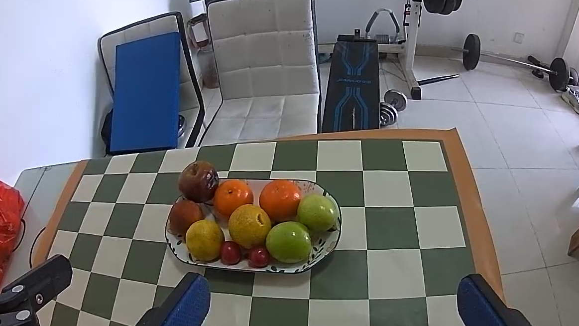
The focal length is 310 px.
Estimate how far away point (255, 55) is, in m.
1.06
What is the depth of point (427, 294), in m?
0.40
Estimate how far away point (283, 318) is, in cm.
38.5
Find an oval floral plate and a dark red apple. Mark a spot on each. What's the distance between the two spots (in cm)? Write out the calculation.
Oval floral plate: at (324, 242), depth ~ 43.7 cm
Dark red apple: at (197, 184), depth ~ 43.4 cm
Offset across the image ~ 21.0 cm
Depth offset = 43.7 - 43.4 = 0.3 cm
Distance = sqrt(offset across the image**2 + depth offset**2) = sqrt(21.0**2 + 0.3**2) = 21.0 cm
